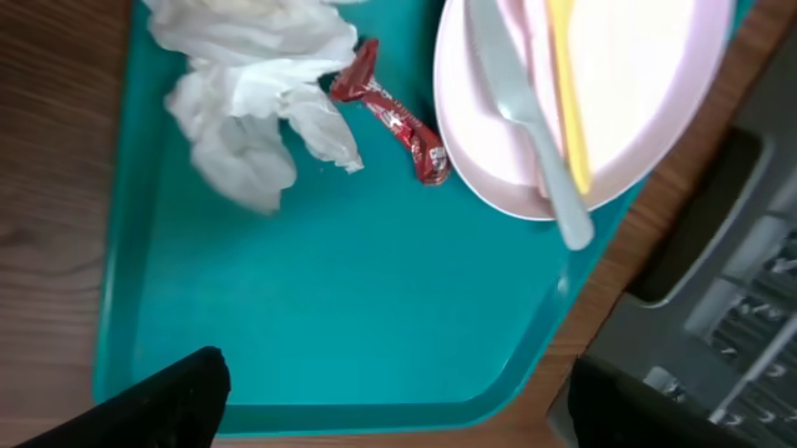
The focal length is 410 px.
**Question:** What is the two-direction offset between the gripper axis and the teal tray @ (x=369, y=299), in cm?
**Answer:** 1.9 centimeters to the left, 8.8 centimeters down

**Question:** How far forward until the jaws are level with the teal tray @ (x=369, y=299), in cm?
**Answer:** 14.6 centimeters

